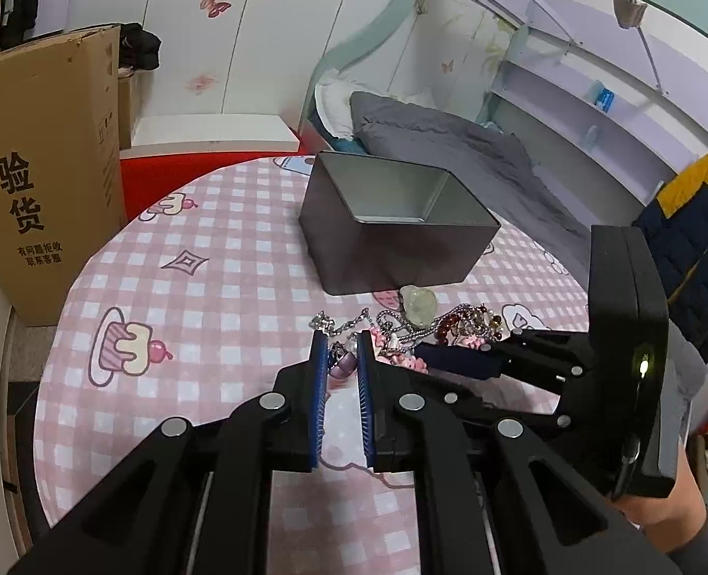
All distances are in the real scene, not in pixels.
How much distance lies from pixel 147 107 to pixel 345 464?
1409mm

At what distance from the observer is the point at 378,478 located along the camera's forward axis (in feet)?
0.497

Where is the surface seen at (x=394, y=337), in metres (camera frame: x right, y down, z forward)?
(0.027, 0.034, 0.217)

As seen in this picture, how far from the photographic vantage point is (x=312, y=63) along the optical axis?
114.0cm

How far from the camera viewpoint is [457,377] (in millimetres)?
215

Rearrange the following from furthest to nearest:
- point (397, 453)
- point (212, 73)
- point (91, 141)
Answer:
point (212, 73)
point (91, 141)
point (397, 453)

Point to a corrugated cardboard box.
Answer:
[37,174]

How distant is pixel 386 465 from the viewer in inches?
2.75

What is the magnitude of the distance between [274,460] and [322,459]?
95 mm

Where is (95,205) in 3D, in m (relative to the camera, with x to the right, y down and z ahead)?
(-0.604, -0.177, 0.551)

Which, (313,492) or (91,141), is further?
(91,141)

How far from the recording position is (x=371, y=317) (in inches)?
9.05

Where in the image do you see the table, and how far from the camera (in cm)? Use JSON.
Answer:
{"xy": [216, 303], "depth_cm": 19.4}

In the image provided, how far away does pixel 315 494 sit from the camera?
0.137m

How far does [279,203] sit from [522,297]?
10.41 inches

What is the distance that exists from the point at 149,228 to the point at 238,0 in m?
1.207

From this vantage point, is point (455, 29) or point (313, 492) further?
point (455, 29)

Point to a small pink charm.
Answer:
(342,362)

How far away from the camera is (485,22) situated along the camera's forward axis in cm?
120.1

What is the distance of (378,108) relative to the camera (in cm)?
113.3
